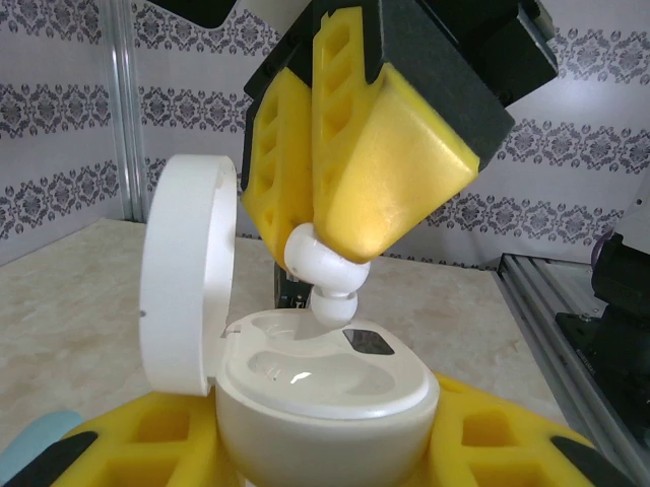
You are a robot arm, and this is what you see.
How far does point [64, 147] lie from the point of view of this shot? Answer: 637 mm.
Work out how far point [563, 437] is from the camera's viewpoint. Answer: 61 mm.
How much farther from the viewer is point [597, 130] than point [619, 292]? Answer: 240 mm.
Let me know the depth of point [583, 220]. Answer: 684 mm.
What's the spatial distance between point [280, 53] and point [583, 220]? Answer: 722 mm.
